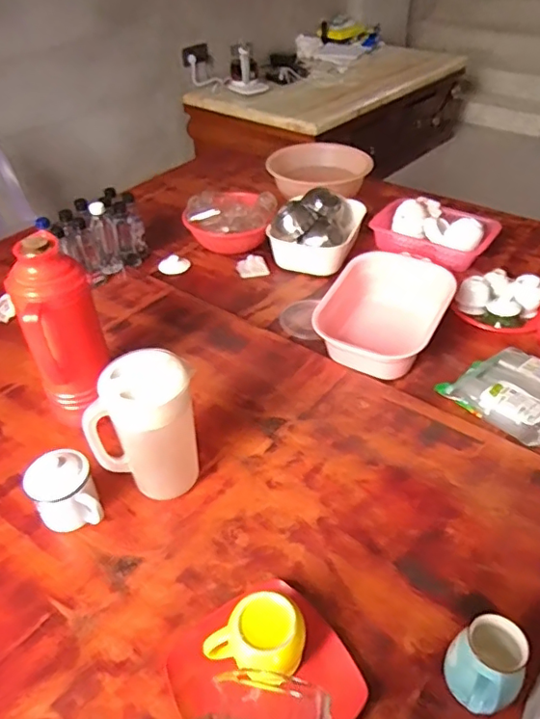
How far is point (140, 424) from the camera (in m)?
0.821
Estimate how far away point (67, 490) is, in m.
0.830
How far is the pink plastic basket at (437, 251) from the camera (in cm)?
153.7
